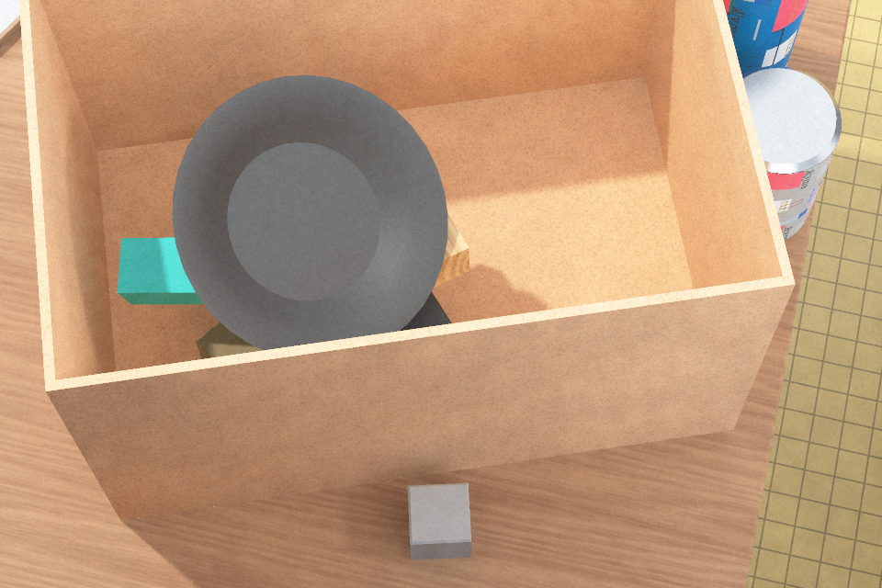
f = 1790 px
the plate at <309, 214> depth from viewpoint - 101.4 cm
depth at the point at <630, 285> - 114.8 cm
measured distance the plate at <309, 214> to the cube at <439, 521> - 19.6 cm
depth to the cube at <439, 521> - 105.1 cm
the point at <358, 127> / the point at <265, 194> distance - 6.7 cm
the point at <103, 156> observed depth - 118.8 cm
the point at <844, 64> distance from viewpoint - 204.9 cm
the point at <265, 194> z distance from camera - 100.6 cm
